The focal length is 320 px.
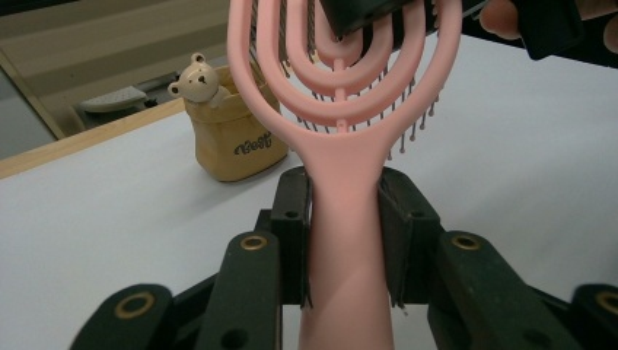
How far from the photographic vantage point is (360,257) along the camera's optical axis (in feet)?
0.256

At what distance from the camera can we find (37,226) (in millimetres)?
261

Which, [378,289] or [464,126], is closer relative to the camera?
[378,289]

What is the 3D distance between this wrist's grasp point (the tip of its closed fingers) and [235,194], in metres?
0.168

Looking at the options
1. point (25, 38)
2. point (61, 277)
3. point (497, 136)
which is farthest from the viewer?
point (25, 38)

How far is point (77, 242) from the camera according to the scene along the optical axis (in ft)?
0.793

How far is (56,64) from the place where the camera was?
1099 mm

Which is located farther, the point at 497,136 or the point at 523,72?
the point at 523,72

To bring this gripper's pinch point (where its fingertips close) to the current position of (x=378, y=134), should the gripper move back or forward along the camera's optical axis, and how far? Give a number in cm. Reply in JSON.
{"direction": "back", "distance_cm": 3.1}

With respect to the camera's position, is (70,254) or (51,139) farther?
(51,139)

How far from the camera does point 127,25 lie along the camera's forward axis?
1.166m

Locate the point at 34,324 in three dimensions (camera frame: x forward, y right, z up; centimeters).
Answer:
(19.4, -16.9, -9.3)

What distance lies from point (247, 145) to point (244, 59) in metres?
0.166

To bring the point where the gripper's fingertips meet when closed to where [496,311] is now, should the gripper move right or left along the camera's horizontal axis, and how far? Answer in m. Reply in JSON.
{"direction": "right", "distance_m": 0.019}

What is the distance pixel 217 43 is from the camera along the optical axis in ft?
4.603

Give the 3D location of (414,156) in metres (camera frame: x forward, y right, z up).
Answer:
(0.276, 0.094, 0.015)

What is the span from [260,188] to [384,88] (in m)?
0.198

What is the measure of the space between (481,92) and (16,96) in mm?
1382

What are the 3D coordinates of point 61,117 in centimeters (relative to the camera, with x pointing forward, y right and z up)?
(129.9, -102.1, 23.6)

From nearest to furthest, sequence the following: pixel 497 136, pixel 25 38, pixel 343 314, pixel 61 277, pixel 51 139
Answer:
pixel 343 314 < pixel 61 277 < pixel 497 136 < pixel 25 38 < pixel 51 139

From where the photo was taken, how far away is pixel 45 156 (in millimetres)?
384

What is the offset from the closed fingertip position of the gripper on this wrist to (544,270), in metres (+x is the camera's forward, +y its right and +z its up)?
(0.071, 0.128, -0.050)

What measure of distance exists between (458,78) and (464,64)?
0.042m

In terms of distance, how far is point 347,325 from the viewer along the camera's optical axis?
7.4 centimetres

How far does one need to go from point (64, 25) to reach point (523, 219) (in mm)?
1393

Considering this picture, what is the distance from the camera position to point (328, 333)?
0.075 metres

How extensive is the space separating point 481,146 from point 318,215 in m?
0.249
